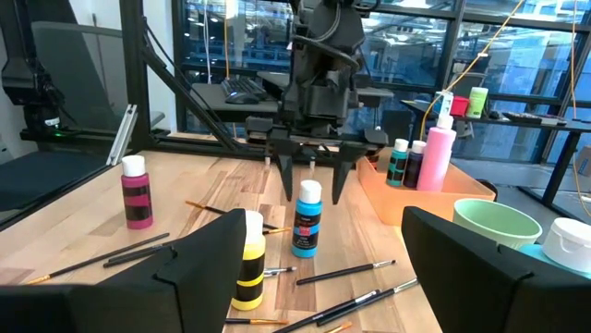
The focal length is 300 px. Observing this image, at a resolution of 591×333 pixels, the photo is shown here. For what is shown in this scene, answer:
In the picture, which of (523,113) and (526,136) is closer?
(523,113)

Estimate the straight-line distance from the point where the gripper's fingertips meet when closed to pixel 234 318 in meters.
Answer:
0.234

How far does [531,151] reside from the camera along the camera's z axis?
3.553 m

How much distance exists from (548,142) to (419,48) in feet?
6.196

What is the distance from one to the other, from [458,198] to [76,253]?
0.535 metres

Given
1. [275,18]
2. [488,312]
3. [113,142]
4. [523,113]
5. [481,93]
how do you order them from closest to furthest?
[488,312] → [113,142] → [481,93] → [523,113] → [275,18]

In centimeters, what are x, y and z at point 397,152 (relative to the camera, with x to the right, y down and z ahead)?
(20.5, -2.9, 63.4)

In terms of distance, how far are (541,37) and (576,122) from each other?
1.614 m

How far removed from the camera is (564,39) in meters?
3.348

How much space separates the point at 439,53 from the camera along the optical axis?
344.5 cm

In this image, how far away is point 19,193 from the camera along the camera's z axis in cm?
103.0

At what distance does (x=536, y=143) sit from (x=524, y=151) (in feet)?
0.498

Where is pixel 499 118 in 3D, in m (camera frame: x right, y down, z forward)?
(1.441, -0.342, 2.157)

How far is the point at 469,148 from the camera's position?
140.27 inches

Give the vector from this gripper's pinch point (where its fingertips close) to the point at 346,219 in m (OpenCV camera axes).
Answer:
(0.066, 0.071, 0.389)

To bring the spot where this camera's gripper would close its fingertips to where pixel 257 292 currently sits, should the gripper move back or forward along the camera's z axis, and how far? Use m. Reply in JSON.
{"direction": "forward", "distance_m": 0.192}

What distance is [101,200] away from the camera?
482 mm

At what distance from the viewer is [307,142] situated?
14.89 inches

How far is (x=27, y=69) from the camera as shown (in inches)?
25.46

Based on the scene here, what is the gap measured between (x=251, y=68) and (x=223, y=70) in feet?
1.009

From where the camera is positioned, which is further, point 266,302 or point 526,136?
point 526,136

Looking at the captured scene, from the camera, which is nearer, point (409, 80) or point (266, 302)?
point (266, 302)

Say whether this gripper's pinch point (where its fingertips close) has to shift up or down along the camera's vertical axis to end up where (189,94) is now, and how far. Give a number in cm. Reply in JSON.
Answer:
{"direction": "up", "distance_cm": 18.3}

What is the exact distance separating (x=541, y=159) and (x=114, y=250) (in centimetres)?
447.0

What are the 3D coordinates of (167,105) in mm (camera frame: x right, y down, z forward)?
(-1046, -470, 2339)

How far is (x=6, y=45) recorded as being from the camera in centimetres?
63.0

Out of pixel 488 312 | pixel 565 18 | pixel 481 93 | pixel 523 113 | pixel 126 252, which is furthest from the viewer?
pixel 565 18
